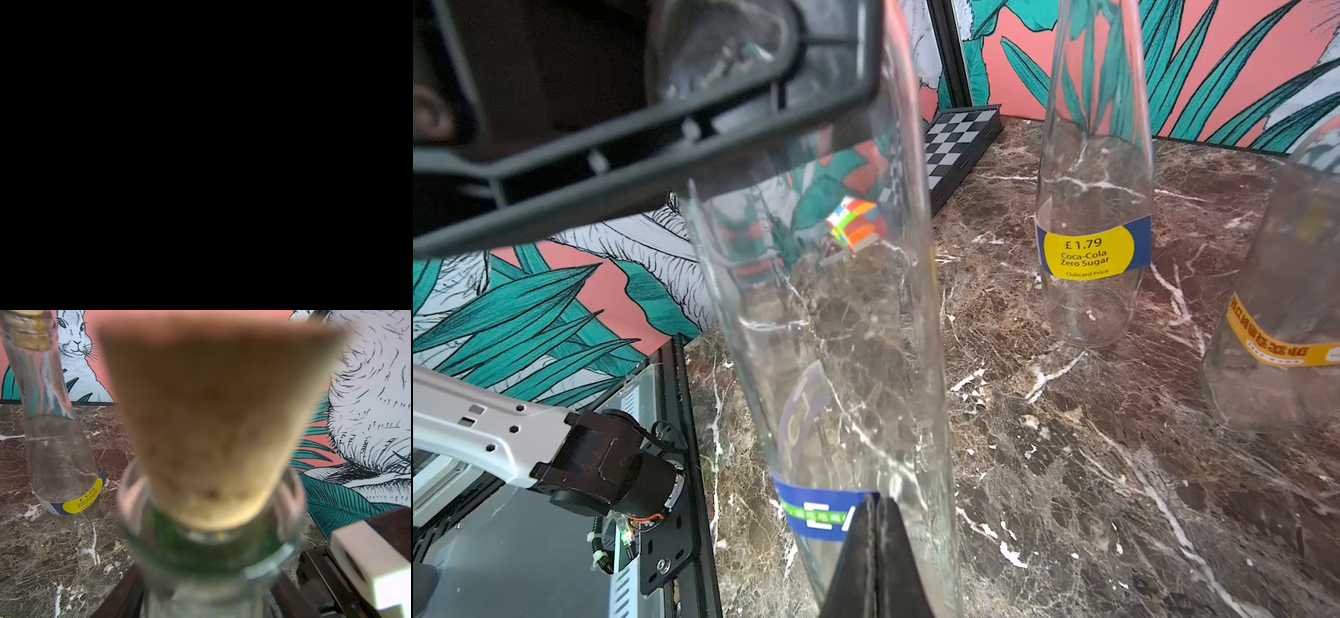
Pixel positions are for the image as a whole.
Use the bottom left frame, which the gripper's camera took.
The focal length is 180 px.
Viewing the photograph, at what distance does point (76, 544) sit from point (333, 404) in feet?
2.545

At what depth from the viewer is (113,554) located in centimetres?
32.6

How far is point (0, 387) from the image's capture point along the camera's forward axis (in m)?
0.376

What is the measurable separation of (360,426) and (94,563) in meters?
0.754

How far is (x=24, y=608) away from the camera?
25.3 cm

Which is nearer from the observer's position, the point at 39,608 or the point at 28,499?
the point at 39,608

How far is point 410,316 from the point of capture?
1.392ft

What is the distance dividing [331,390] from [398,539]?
644mm

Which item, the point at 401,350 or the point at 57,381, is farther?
the point at 401,350

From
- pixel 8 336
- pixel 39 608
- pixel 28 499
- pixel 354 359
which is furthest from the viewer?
pixel 354 359

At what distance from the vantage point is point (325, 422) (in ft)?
1.989

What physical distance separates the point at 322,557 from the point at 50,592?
0.374m

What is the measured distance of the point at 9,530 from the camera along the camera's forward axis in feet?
0.927

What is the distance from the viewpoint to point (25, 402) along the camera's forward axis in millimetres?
131

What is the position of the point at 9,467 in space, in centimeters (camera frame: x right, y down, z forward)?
(-36.2, 0.6, 32.2)

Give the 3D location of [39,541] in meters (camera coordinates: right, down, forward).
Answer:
(-0.274, 0.119, 0.292)

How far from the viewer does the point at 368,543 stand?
0.310 feet

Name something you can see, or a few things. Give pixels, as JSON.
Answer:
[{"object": "cork", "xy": [216, 415]}]
